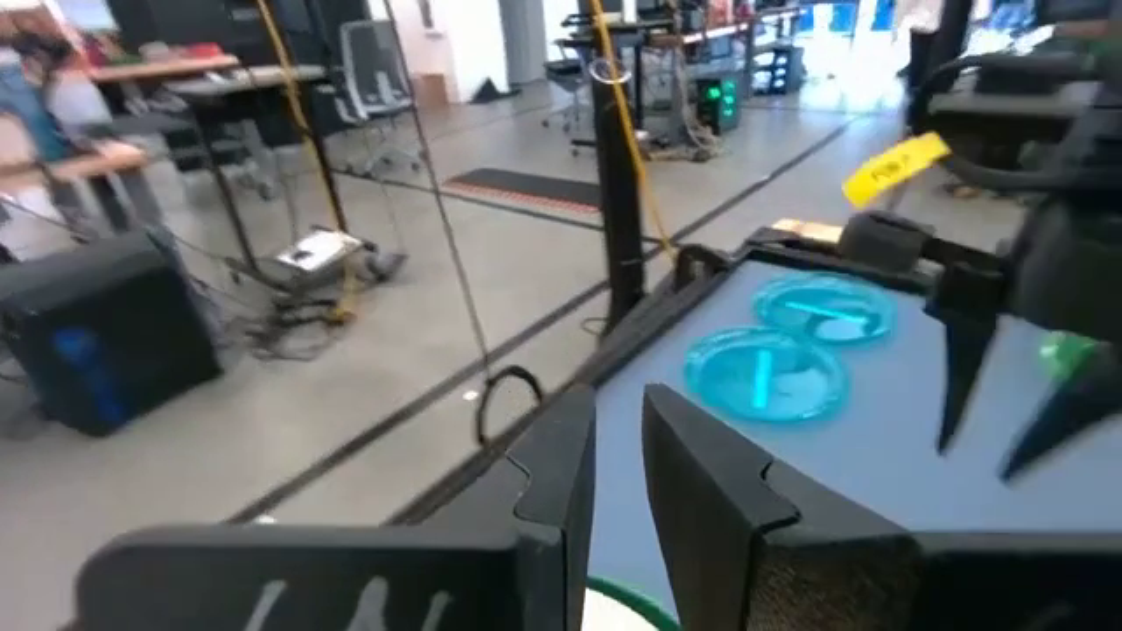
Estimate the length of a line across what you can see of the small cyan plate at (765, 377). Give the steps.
Physical size ≈ 15.3 cm
Edge pixels: (686, 375), (845, 375)
Size in pixels = 845 - 686 = 159 px
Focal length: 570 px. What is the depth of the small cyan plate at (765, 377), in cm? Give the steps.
Distance = focal length · physical size / size in pixels = 570 · 15.3 / 159 = 54.8 cm
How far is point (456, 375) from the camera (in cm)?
214.3
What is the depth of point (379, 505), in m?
1.61
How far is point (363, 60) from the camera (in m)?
4.02
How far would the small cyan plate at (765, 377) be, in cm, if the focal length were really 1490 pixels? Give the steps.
Distance = focal length · physical size / size in pixels = 1490 · 15.3 / 159 = 143.4 cm
